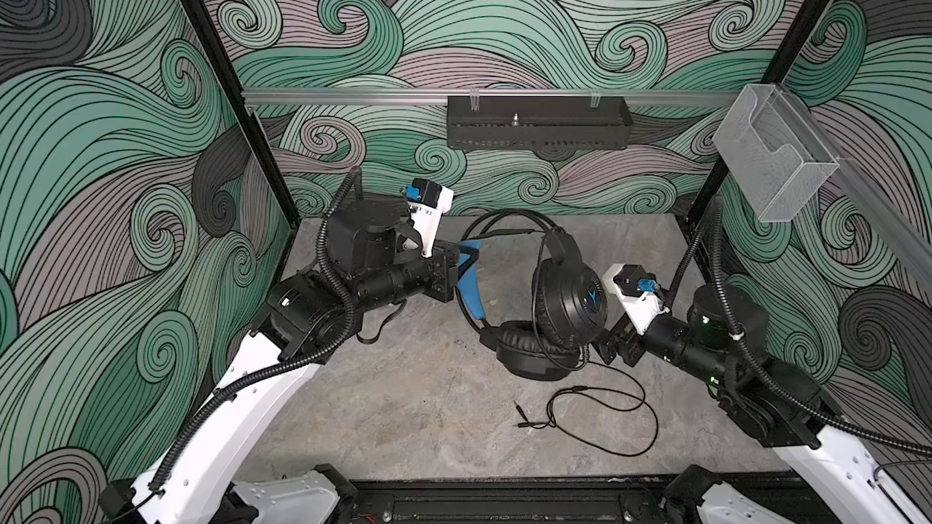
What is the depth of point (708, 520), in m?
0.618
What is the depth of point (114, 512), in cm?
36.7
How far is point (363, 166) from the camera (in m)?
1.156
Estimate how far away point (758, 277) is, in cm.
102.1
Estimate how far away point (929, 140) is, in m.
0.635
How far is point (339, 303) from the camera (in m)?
0.414
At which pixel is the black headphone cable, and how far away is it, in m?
(549, 424), 0.854 m
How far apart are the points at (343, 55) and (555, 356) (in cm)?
81.6
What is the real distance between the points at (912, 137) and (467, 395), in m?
0.890
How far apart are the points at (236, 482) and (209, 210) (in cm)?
61.3
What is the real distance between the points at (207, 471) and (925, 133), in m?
1.034
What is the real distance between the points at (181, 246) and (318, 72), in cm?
47.3
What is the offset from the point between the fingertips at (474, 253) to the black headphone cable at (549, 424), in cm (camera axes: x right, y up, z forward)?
15.3, -34.9, 24.8
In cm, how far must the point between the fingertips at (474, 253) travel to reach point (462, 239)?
3.6
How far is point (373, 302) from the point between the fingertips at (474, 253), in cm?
18.4
